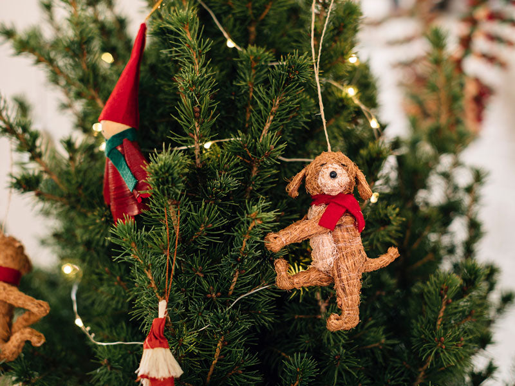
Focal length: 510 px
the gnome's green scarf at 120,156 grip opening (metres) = 0.02
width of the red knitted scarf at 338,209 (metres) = 0.03
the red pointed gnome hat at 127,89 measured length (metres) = 0.07
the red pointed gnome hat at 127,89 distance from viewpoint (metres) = 0.34
